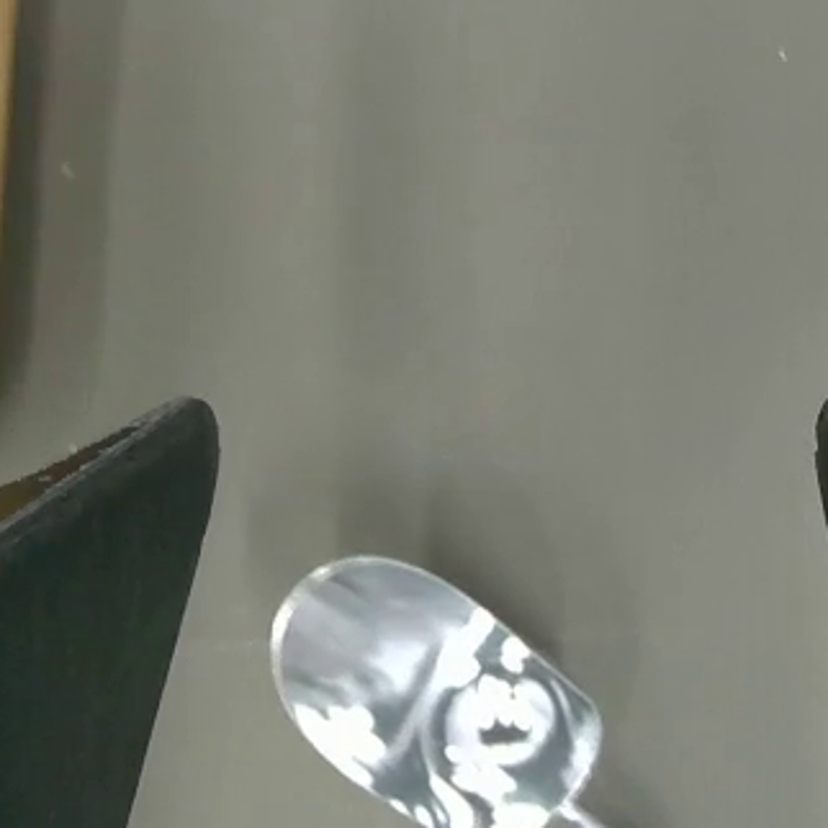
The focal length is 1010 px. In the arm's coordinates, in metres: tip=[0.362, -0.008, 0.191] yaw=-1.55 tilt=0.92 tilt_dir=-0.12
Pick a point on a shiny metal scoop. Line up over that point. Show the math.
Shiny metal scoop: pixel (417, 693)
Going straight down, the gripper lands at: (420, 357)
Offset right in the image ≈ -0.004 m
Offset up in the image ≈ -0.088 m
Image right, in the arm's axes = (cos(yaw), sin(yaw)) = (cos(-1.55), sin(-1.55)) = (0.021, -1.000)
Image up, in the arm's axes = (-sin(yaw), cos(yaw)) = (1.000, 0.021)
Move = offset right · image right + offset up · image up = -0.004 · (0.021, -1.000) + (-0.088) · (1.000, 0.021) = (-0.088, 0.002) m
Goal = tip + move = (0.362, -0.008) + (-0.088, 0.002) = (0.274, -0.006) m
Distance to move = √((-0.088)² + 0.002²) = 0.088 m
Already lined up (within 0.02 m)? 0.088 ≥ 0.02, so no
